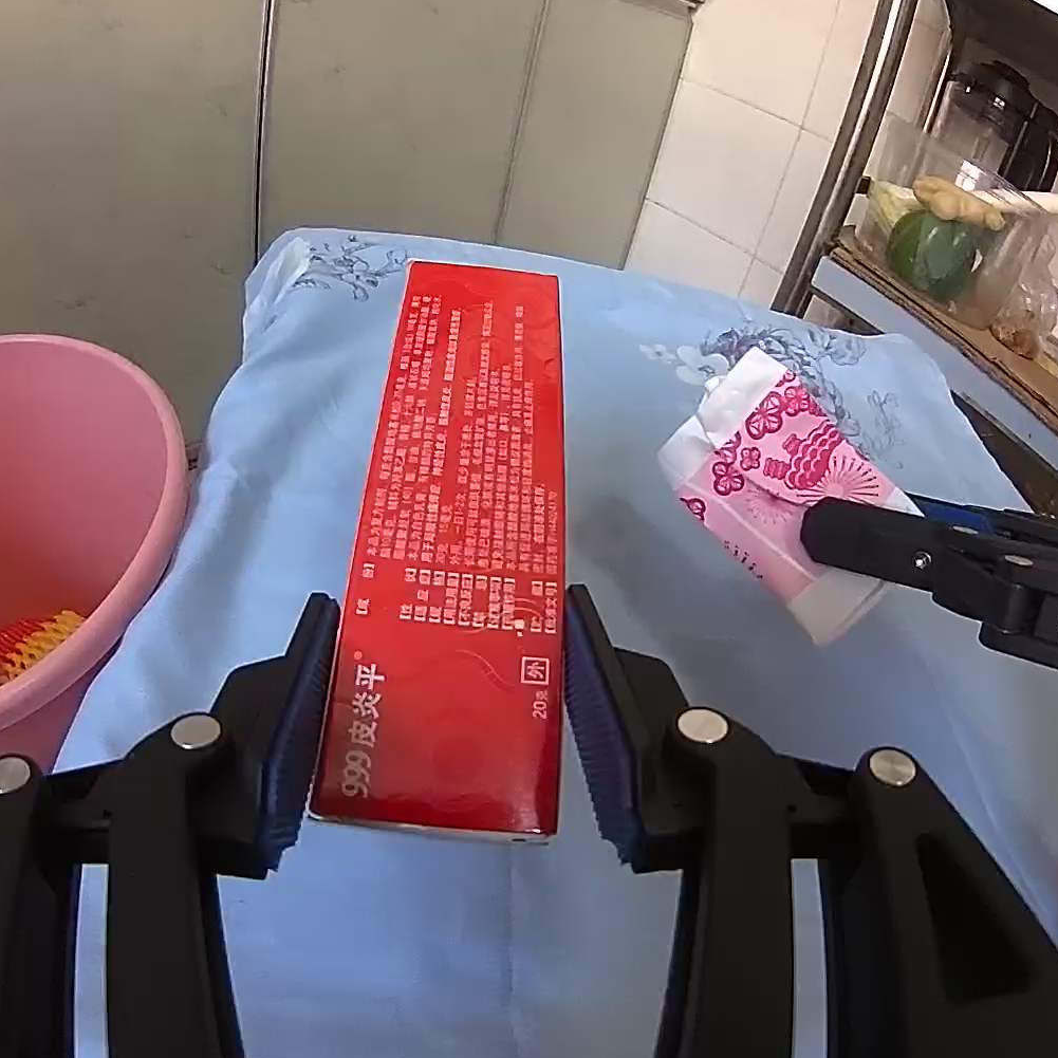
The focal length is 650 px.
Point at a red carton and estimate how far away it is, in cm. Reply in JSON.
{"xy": [446, 674], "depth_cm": 10.4}
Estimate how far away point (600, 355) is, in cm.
36.6
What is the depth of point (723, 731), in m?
0.07
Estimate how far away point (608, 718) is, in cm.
8.3
